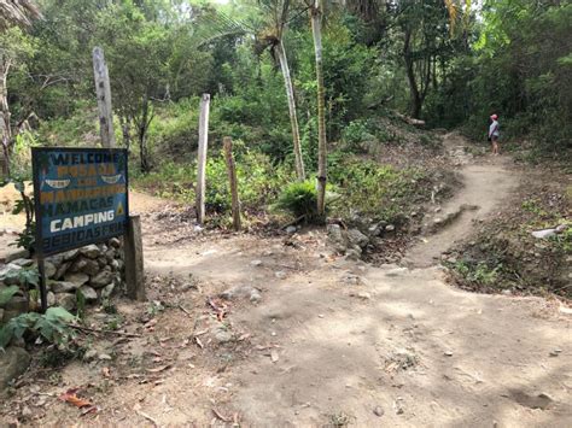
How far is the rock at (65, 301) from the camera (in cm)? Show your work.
Edge pixels: (55, 301), (76, 301)
True size ≈ 18.5 cm
Size in pixels = 76 - 55 = 21 px
Focal length ≈ 400 px
Distance from the camera = focal length · true size / size in pixels = 400 · 18.5 / 21 = 352.4 cm
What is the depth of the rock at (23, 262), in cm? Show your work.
Edge pixels: (11, 261), (33, 263)
True size ≈ 19.0 cm
Size in pixels = √((33 - 11)² + (263 - 261)²) = 22 px
Distance from the camera = focal length · true size / size in pixels = 400 · 19.0 / 22 = 345.5 cm
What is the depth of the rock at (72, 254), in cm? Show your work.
Edge pixels: (62, 258), (79, 252)
True size ≈ 16.6 cm
Size in pixels = √((79 - 62)² + (258 - 252)²) = 18 px
Distance from the camera = focal length · true size / size in pixels = 400 · 16.6 / 18 = 368.9 cm
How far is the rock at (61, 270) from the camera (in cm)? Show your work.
Edge pixels: (68, 261), (55, 280)
True size ≈ 21.4 cm
Size in pixels = √((68 - 55)² + (280 - 261)²) = 23 px
Distance from the camera = focal length · true size / size in pixels = 400 · 21.4 / 23 = 372.2 cm
